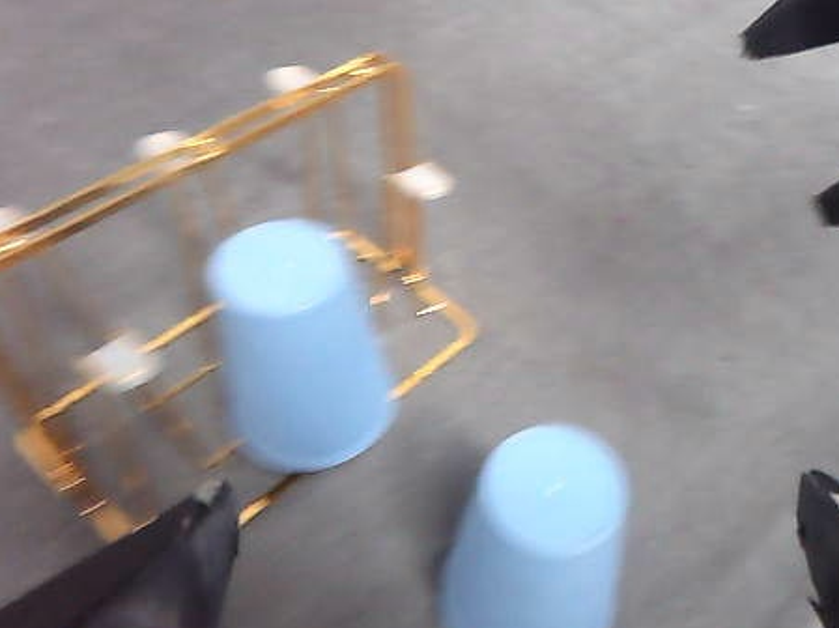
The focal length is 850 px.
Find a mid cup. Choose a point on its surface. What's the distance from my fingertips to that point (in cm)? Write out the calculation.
Where the fingertips would meet: at (526, 501), depth ≈ 12.3 cm
Mid cup: at (296, 342), depth ≈ 36.3 cm
Forward = object depth - fingertip depth = 36.3 - 12.3 = 24.0 cm
Right of the fingertips ≈ -9.7 cm
Down from the fingertips ≈ -1.0 cm
Total distance = √(forward² + right² + down²) = √(24.0² + (-9.7)² + (-1.0)²) = 25.9 cm
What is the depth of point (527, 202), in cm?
62.9
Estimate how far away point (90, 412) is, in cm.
47.9
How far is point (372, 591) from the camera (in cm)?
43.1
